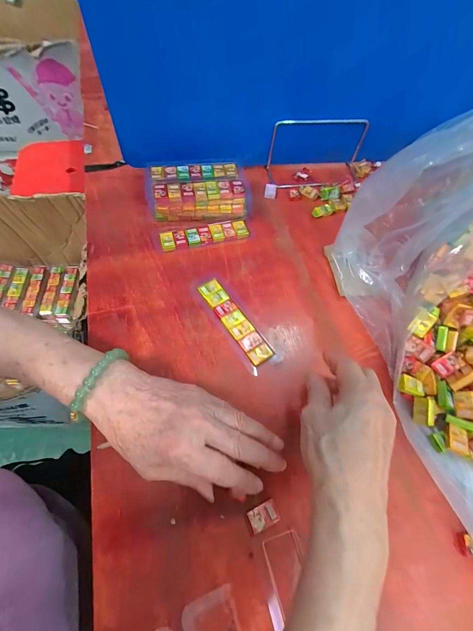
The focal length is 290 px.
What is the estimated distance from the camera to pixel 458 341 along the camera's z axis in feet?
0.989

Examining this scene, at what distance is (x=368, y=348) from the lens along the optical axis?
0.344 metres

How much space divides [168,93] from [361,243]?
286mm

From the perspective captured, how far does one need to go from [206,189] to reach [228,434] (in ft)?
1.014

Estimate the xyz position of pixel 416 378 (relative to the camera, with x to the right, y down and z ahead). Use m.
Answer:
(0.187, 0.065, 0.304)

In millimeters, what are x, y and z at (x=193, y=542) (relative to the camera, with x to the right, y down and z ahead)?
(-36, 189, 244)

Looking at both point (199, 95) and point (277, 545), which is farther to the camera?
point (199, 95)

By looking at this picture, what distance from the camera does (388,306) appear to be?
1.164 ft

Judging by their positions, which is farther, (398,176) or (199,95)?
(199,95)

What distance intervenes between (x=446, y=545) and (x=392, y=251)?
0.957ft

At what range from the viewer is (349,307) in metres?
0.368

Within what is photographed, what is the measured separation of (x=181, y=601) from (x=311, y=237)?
1.365ft

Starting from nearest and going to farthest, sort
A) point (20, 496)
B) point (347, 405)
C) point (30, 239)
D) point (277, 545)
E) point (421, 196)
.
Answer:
point (347, 405) < point (277, 545) < point (20, 496) < point (421, 196) < point (30, 239)

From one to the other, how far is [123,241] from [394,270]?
13.84 inches

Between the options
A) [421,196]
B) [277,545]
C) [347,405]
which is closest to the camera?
[347,405]

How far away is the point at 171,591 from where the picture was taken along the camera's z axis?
22.8 centimetres

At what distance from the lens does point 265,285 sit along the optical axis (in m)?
0.379

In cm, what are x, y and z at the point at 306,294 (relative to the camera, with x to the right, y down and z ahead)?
(9.0, -2.7, 37.4)

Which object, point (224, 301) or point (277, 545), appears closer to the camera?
point (277, 545)

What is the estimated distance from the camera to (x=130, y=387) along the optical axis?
0.244m

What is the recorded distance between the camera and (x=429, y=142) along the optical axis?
0.257m

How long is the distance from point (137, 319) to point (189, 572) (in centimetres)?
23.8

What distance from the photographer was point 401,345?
0.992 feet
